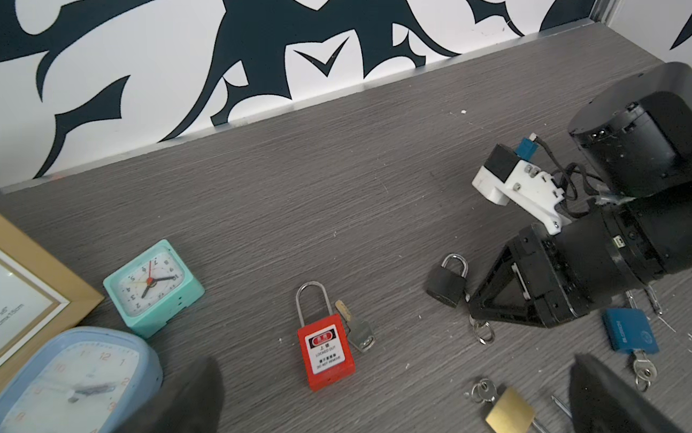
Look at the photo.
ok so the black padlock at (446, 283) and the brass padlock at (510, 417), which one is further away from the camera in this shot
black padlock

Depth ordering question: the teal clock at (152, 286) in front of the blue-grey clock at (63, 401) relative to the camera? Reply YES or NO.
NO

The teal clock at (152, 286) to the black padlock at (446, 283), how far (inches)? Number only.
10.8

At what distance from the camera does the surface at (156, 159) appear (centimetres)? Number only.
49.6

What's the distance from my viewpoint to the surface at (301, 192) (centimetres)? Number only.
44.6

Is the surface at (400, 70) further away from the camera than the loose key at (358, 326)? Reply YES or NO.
YES

